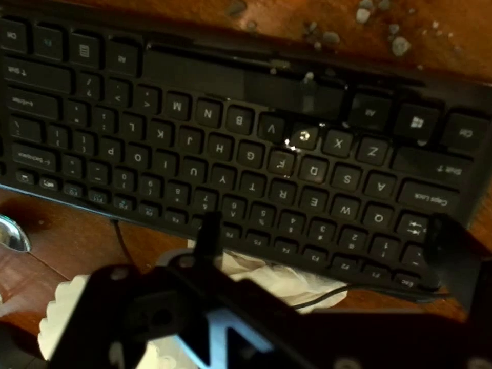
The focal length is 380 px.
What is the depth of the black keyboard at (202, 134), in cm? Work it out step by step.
Actual span ≈ 13.2 cm
Opposite edges: (182, 235), (224, 34)
Apparent span = √((224 - 182)² + (235 - 34)²) = 205 px
Distance from the camera = focal length · actual span / apparent span = 380 · 13.2 / 205 = 24.5 cm
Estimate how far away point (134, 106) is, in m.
0.225
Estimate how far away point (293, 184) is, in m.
0.222
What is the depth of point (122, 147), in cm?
23.9
